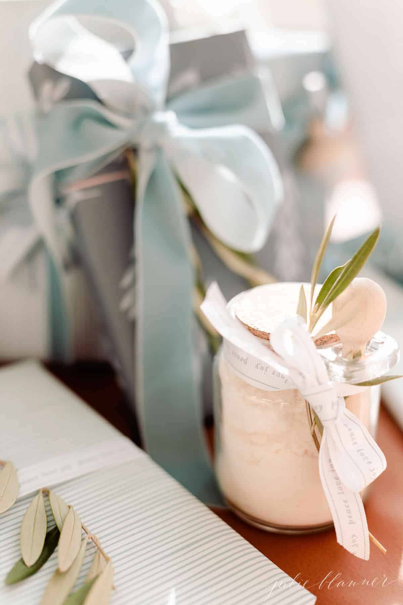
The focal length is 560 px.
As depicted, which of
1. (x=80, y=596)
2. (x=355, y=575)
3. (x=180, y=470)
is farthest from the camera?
(x=180, y=470)

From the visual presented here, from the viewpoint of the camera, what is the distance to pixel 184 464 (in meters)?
0.45

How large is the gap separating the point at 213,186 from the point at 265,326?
0.61 feet

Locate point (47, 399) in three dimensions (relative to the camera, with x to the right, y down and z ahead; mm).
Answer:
(-122, 77, 443)

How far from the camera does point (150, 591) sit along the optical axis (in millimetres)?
282

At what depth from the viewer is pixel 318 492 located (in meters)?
0.34

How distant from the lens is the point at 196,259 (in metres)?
0.50

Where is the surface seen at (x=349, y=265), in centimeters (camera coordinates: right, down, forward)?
(8, -2, 29)

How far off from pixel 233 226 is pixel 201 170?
54mm

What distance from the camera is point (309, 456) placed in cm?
33

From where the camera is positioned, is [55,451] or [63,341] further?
[63,341]

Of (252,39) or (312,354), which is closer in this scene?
(312,354)

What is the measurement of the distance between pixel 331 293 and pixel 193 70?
0.30 meters

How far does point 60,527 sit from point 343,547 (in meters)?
0.17

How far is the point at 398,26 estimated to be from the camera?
0.59 metres

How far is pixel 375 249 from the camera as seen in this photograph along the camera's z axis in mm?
614

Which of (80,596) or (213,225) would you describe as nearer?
(80,596)

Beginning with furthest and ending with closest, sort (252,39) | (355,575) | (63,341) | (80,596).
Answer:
(252,39)
(63,341)
(355,575)
(80,596)

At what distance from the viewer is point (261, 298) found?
0.36 meters

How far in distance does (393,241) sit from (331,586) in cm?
38

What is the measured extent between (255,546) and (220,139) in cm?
30

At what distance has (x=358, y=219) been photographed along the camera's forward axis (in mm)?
791

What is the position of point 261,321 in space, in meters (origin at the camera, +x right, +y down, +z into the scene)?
(0.03, 0.01, 0.33)
